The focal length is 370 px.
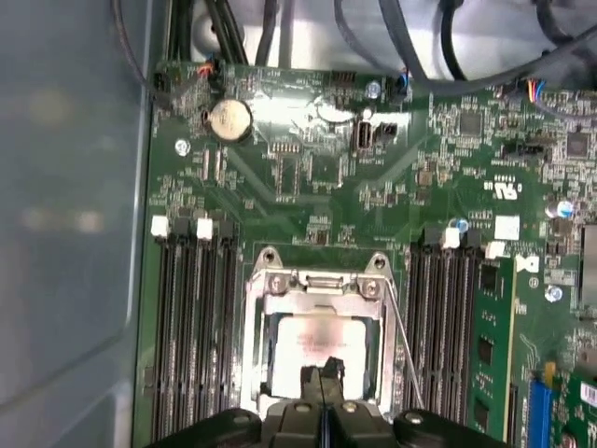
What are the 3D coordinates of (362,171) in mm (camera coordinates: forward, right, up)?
(189, 33, 30)

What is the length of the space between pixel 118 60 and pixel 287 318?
13.7 centimetres

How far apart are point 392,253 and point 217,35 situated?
0.149 m

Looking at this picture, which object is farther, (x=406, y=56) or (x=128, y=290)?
(x=128, y=290)

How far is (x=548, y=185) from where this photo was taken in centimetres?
19.3

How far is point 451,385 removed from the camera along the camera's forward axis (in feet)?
0.613

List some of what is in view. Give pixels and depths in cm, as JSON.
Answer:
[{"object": "cpu", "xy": [312, 350], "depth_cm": 18.0}]

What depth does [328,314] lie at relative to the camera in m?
0.181

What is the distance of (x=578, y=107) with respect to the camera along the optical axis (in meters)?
0.194

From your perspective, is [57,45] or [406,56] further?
[406,56]

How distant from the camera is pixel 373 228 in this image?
0.189 m

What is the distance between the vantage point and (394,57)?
0.668 feet

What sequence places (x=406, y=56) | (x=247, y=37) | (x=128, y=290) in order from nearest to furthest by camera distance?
1. (x=406, y=56)
2. (x=128, y=290)
3. (x=247, y=37)

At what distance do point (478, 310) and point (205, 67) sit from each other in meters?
0.173

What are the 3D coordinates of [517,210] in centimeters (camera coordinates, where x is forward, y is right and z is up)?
(19.2, 11.5, 1.0)

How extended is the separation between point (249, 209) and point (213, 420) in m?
0.109

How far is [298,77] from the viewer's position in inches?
7.42

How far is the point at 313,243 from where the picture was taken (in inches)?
7.41
